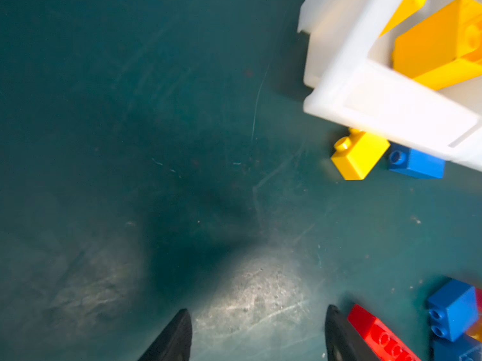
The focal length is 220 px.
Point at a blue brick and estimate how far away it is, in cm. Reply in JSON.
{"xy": [452, 303], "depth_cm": 17.5}
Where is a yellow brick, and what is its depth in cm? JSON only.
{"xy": [360, 149], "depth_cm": 13.1}
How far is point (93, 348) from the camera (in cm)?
10.1
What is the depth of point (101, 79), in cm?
9.7
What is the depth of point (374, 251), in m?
0.161
